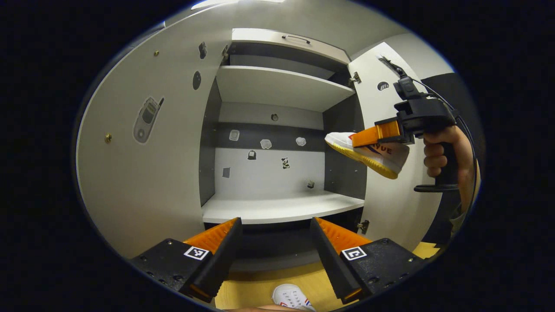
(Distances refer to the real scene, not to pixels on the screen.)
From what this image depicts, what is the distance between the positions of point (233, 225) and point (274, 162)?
44.3 cm

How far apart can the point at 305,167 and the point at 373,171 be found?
0.308 meters

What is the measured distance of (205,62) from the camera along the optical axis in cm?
17.0

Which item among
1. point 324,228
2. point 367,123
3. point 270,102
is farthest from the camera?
point 270,102

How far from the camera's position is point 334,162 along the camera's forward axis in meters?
0.544

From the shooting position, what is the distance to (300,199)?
45.6 cm

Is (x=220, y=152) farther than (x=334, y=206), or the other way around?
(x=220, y=152)

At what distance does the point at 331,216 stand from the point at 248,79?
661 mm

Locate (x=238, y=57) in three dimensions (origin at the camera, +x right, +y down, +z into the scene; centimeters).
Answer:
(-15.5, -44.9, 39.6)

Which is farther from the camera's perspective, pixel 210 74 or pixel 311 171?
pixel 311 171

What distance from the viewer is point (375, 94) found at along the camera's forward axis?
30.0 cm

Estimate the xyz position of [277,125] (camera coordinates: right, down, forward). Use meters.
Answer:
(0.000, -0.154, 0.565)

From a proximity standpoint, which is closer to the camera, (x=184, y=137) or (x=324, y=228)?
(x=324, y=228)

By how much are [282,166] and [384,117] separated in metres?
0.431

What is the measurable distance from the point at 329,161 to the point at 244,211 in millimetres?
429

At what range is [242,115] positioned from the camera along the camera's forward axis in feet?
1.737

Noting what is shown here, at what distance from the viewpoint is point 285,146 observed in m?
0.572

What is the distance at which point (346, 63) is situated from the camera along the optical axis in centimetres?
38.5

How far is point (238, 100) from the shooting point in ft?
1.682

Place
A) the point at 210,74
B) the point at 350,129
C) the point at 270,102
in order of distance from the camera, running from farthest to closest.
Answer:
the point at 270,102, the point at 350,129, the point at 210,74

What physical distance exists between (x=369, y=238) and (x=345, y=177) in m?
0.273

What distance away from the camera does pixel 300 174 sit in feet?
1.929

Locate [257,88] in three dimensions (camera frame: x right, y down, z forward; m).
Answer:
(-0.071, -0.275, 0.430)
